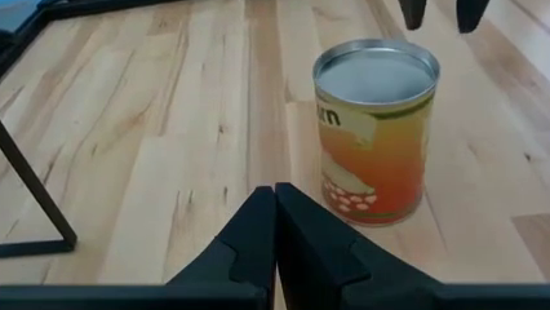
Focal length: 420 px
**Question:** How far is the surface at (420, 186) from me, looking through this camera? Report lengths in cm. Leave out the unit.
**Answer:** 27.4

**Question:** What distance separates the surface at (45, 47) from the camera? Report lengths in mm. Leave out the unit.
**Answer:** 550

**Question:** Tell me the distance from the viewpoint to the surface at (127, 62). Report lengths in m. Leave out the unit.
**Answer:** 0.486

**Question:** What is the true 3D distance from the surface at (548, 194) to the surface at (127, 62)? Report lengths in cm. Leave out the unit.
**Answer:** 42.7

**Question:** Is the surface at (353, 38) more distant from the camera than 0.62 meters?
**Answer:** No.

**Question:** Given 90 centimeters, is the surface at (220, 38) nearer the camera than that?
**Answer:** Yes.

